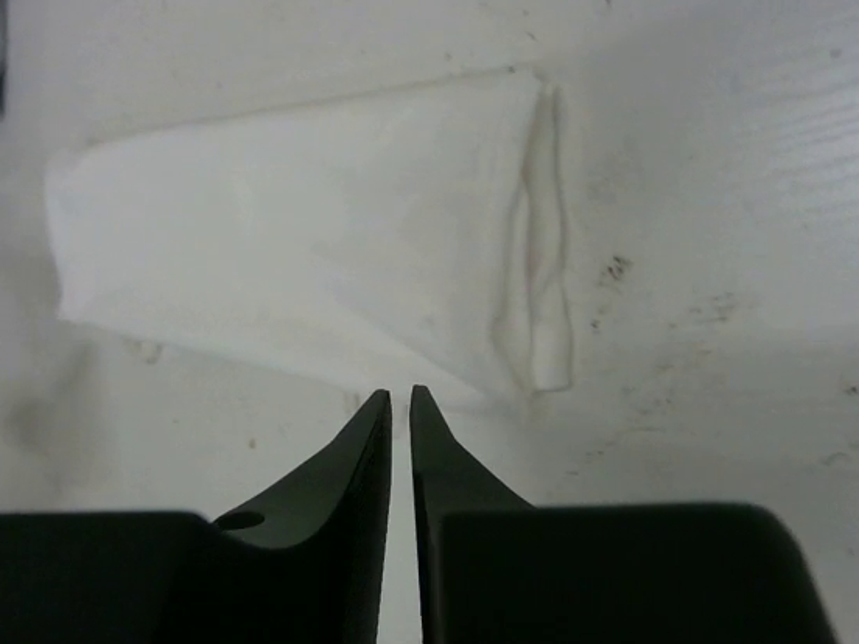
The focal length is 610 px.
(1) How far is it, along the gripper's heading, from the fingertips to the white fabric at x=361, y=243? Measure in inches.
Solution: Approx. 4.0 in.
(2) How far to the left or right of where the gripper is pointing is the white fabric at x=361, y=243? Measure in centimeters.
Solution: For the white fabric at x=361, y=243: 1.8 cm to the left.
